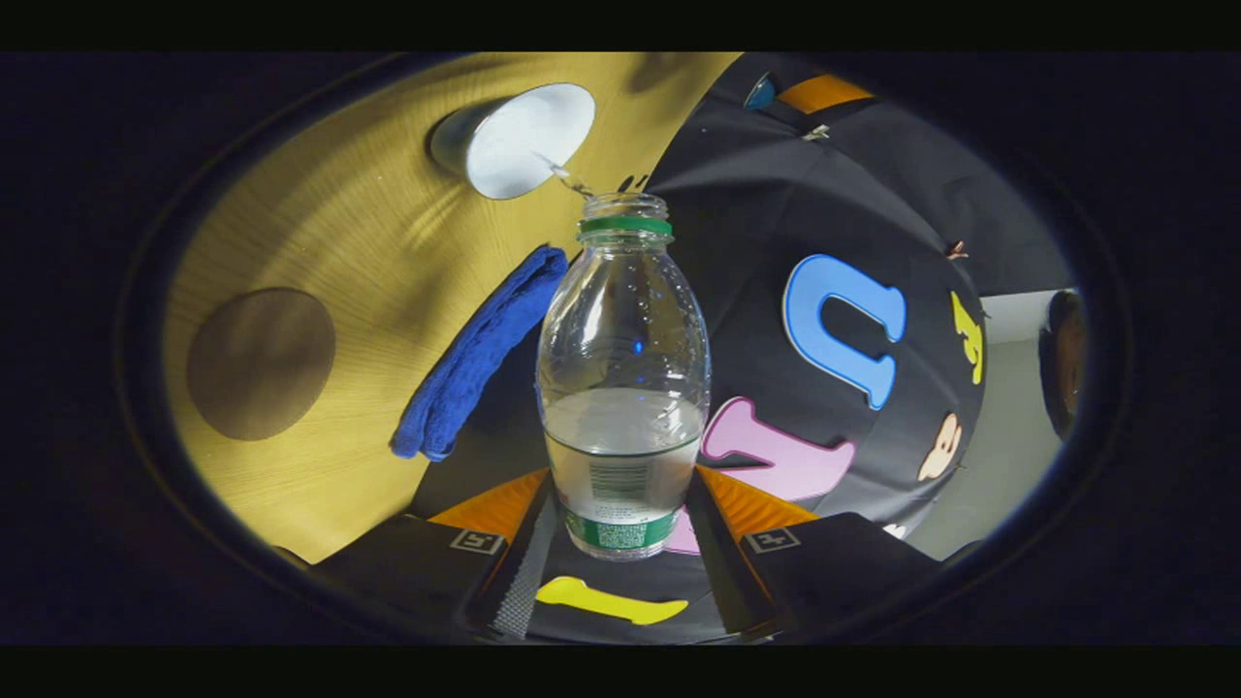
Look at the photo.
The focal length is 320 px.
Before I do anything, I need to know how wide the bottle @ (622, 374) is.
5.9 cm
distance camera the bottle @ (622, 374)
9.8 cm
